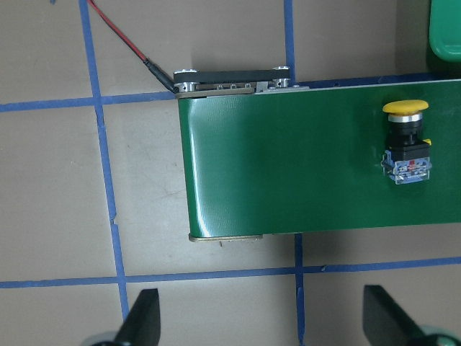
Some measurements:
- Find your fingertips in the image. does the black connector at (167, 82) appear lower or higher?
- In the image, the black connector at (167, 82) appears higher than the fingertips.
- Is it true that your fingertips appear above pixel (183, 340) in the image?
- Yes.
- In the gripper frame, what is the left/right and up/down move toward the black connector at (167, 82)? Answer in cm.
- Move the gripper 9.2 cm left and 13.9 cm up.
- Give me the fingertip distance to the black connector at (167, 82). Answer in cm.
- I'd put it at 30.5 cm.
